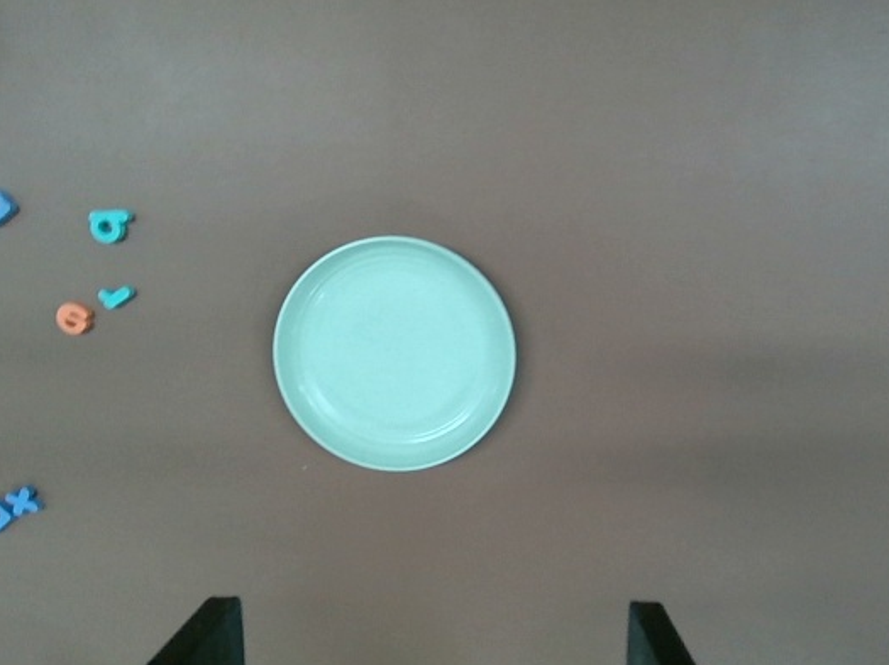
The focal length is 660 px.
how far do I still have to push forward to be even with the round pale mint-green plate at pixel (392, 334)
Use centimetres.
40.1
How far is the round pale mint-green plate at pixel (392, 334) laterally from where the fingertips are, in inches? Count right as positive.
-2.5
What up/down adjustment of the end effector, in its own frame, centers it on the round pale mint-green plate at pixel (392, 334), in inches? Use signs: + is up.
2.0
